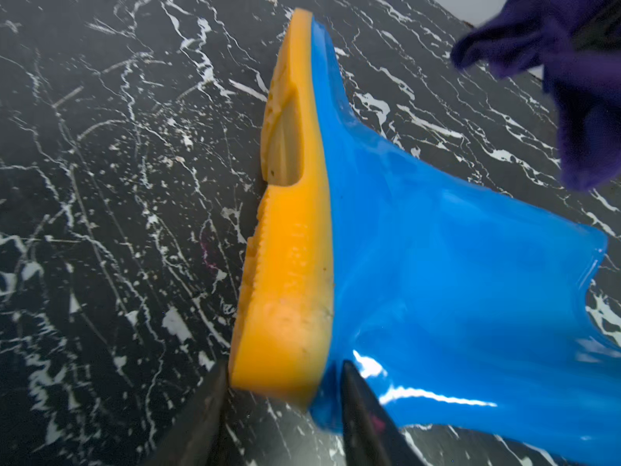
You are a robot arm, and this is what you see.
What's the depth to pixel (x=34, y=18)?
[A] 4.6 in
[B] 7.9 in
B
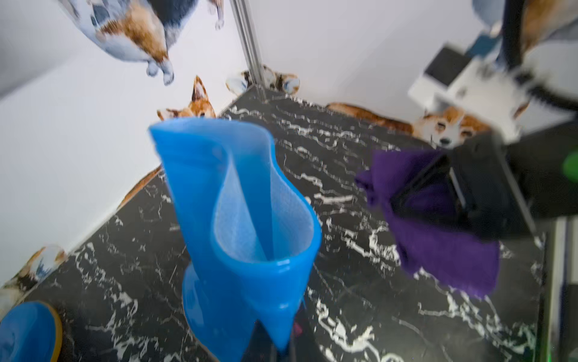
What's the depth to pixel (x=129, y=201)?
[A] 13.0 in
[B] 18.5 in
B
